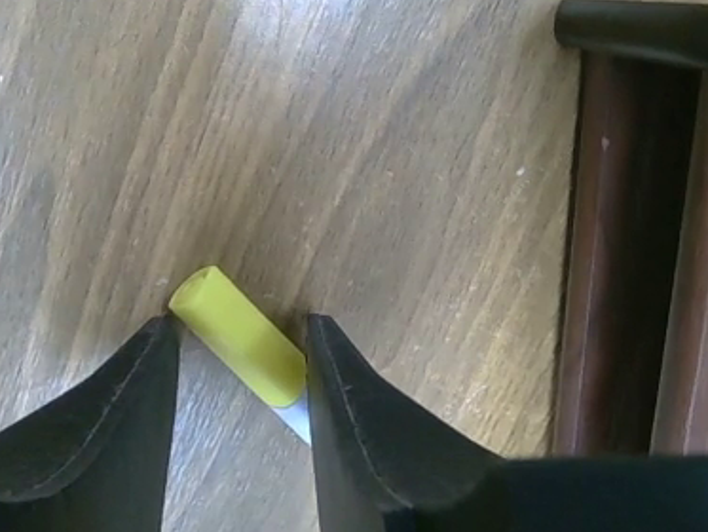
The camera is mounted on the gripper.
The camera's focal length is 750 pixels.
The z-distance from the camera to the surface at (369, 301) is 15.8 cm.
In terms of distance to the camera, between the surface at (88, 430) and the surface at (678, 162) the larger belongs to the surface at (678, 162).
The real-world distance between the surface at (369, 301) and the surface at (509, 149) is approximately 4.2 cm.
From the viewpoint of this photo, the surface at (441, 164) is 15.1 cm away.
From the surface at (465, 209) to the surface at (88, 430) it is 9.3 cm.
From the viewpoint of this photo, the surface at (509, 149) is 15.3 cm away.
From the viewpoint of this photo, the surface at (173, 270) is 14.6 cm away.
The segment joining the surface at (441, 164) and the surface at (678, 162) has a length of 4.2 cm.
